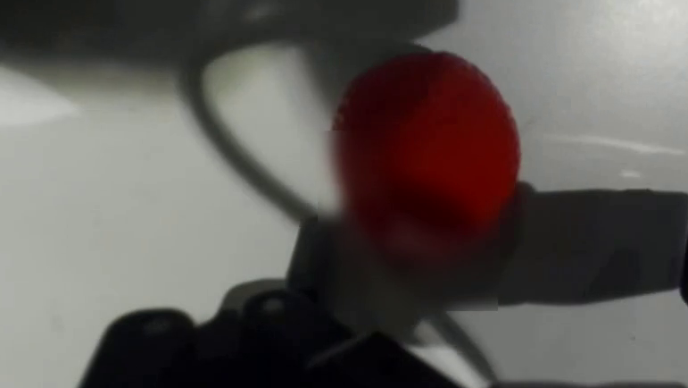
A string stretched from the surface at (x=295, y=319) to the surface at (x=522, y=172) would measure 8.6 centimeters.
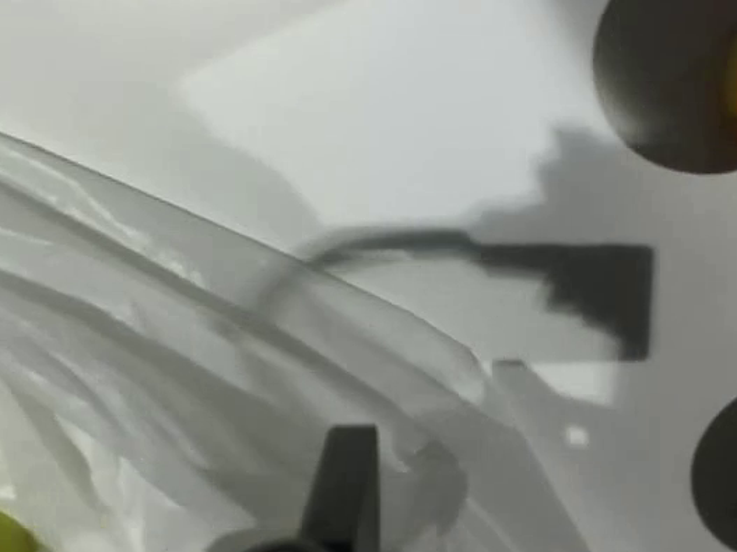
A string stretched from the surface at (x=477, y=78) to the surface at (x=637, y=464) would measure 10.6 centimeters.
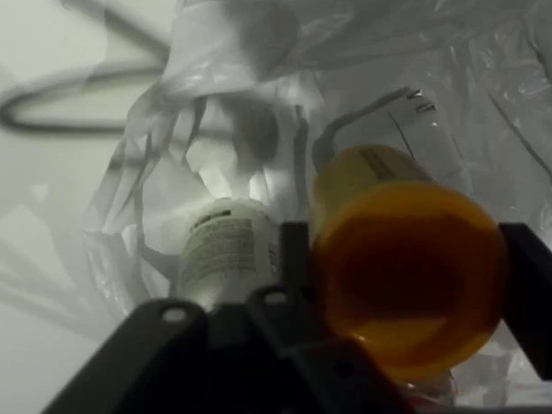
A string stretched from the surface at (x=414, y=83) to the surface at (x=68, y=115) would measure 14.0 centimeters.
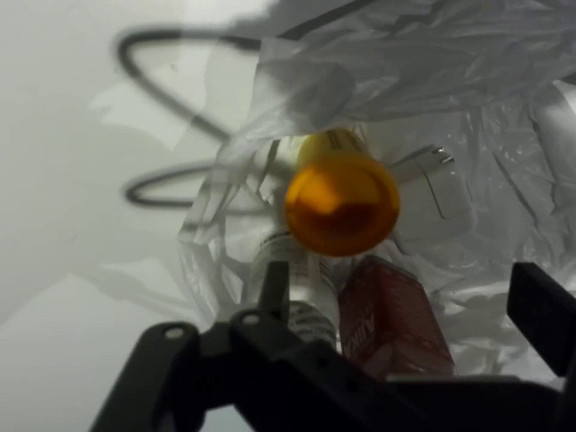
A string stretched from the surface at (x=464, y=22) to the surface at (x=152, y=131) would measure 15.5 centimeters.
